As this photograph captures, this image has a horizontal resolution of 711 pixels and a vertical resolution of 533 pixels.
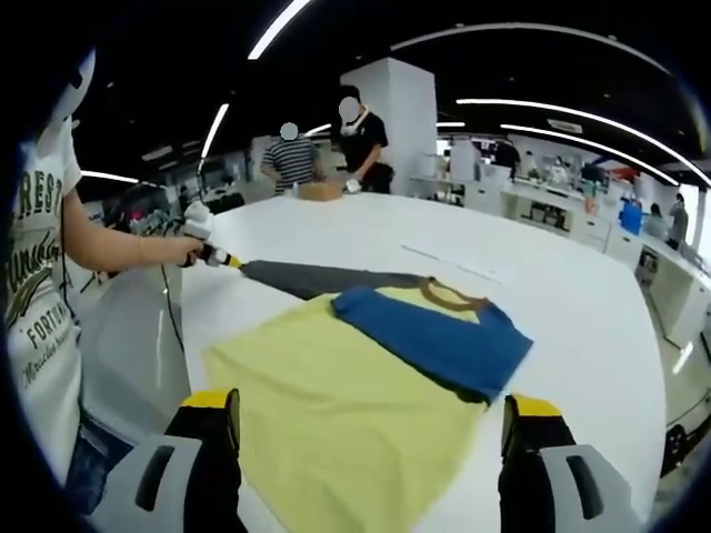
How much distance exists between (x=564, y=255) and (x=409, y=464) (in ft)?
2.51

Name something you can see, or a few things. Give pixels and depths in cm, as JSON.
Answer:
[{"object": "brown collar", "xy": [449, 295], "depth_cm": 41.2}, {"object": "grey sleeve", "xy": [321, 278], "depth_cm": 49.7}, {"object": "blue sleeve", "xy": [433, 337], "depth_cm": 32.3}, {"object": "thin pale strip", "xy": [458, 261], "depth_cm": 54.2}]

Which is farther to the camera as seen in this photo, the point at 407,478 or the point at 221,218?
the point at 221,218

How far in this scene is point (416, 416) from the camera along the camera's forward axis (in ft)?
0.73

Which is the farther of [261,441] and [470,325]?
[470,325]

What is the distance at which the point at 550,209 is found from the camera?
11.506 feet

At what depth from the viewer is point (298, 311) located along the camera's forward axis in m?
0.39

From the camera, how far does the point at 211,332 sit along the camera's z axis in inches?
13.95

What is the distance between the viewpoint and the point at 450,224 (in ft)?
2.67

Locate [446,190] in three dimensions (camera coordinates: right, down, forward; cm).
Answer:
(116.5, -143.8, 317.5)

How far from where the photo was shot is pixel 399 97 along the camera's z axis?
90.11 inches

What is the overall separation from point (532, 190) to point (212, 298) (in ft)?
10.82

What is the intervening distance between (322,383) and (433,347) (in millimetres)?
155

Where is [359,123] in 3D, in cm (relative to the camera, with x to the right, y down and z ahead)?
(-6.4, -120.6, 144.0)

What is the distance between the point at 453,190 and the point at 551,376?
3374mm

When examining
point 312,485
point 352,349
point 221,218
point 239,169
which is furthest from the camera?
point 239,169

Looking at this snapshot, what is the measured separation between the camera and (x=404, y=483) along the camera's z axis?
159 mm

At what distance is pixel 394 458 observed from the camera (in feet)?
0.60
